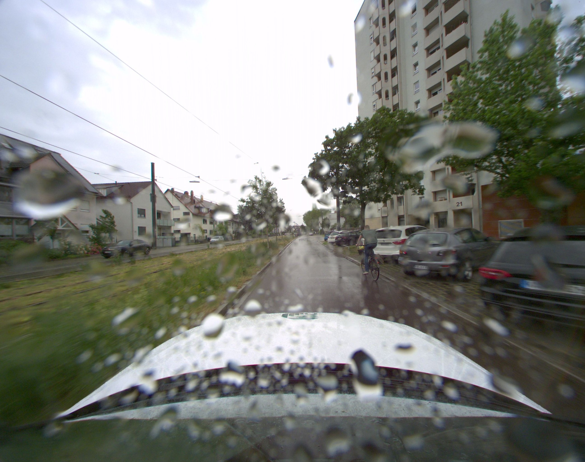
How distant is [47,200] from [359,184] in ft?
94.4

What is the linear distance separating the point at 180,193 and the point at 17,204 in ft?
119

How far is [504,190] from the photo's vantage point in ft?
36.0

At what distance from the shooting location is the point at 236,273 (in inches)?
288

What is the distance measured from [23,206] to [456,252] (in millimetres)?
30847

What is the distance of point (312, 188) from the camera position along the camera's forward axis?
1511cm

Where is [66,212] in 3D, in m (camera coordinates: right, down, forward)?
(-24.13, -1.77, 22.96)

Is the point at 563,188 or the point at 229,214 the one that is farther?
the point at 229,214

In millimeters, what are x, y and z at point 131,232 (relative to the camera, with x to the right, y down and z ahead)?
(-24279, 331, 32185)

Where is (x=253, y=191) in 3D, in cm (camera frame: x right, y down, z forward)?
(-340, -298, 1730)

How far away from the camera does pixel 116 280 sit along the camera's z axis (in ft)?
27.1

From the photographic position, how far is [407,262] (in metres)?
6.31

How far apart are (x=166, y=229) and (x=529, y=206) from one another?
47.9 metres

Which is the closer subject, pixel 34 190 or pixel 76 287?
pixel 76 287

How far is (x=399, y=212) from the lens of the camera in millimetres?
31157

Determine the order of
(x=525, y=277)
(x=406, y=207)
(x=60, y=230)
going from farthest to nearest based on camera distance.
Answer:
(x=406, y=207) > (x=60, y=230) > (x=525, y=277)

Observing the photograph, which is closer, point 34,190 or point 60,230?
point 34,190

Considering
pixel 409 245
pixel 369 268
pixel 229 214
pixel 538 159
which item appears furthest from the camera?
pixel 229 214

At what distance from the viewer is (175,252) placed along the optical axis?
18457 millimetres

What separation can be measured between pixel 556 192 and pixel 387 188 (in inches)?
421

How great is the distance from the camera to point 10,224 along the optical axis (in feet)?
62.4

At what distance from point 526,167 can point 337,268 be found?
8059 millimetres

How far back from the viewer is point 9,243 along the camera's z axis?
53.0 ft
